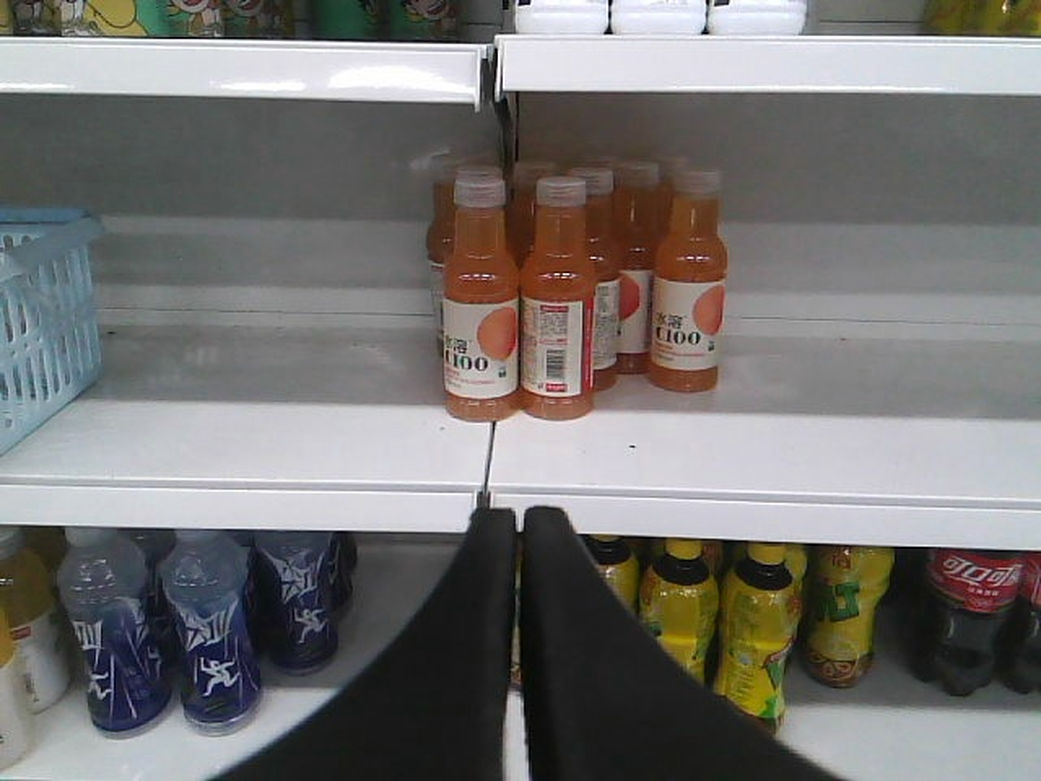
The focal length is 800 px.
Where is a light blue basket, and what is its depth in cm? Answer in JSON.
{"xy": [49, 332], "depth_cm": 64.9}
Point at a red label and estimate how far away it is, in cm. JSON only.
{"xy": [978, 581], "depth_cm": 73.3}
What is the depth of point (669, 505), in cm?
56.6
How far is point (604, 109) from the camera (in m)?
0.812
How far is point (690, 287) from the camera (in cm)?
69.5
